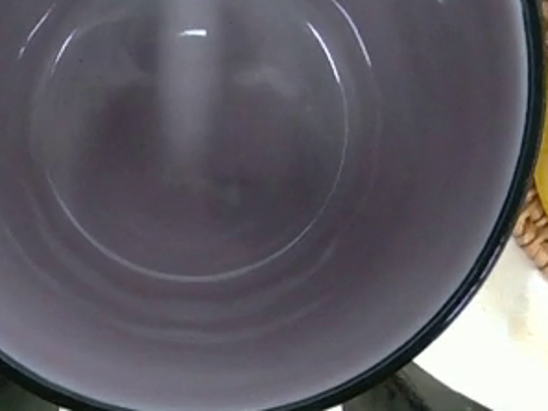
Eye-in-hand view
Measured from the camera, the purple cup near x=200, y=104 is 0.136 m away.
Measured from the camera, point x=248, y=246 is 0.129 m away.
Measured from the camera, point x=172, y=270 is 0.124 m away.
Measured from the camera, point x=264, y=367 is 0.098 m away.
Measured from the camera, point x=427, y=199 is 0.106 m away.
